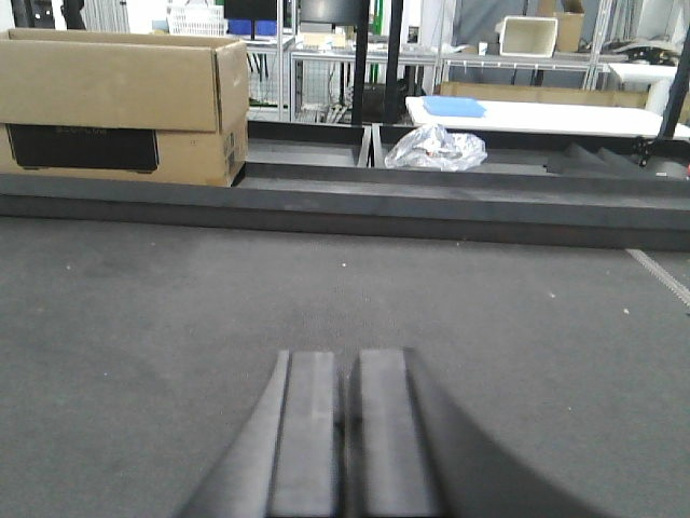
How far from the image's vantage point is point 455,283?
2.547 ft

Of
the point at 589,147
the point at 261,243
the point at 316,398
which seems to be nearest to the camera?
the point at 316,398

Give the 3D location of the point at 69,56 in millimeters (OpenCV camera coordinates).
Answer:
(-425, -287, 834)

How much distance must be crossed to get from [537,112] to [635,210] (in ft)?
4.431

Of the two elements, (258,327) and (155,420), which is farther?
(258,327)

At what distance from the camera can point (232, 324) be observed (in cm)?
66.4

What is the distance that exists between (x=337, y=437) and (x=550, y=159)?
5.778 feet

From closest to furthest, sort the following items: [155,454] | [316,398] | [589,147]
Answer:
[316,398] < [155,454] < [589,147]

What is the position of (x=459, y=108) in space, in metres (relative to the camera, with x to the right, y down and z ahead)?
(0.438, -0.511, 2.051)

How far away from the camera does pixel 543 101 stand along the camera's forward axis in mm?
3067

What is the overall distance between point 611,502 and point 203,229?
69.5cm

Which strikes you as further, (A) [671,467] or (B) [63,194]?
(B) [63,194]

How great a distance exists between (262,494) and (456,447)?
0.097ft

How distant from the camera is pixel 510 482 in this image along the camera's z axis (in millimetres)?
73

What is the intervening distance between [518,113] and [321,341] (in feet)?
5.688

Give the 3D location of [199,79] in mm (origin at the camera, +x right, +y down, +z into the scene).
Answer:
(-229, -258, 850)

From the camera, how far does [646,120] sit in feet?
6.679

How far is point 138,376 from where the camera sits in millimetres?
571

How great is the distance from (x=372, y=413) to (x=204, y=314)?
2.036 ft

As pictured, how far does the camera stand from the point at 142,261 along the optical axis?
80.1cm

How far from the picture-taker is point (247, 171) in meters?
1.121

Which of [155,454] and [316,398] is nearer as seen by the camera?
[316,398]

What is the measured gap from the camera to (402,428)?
0.286ft
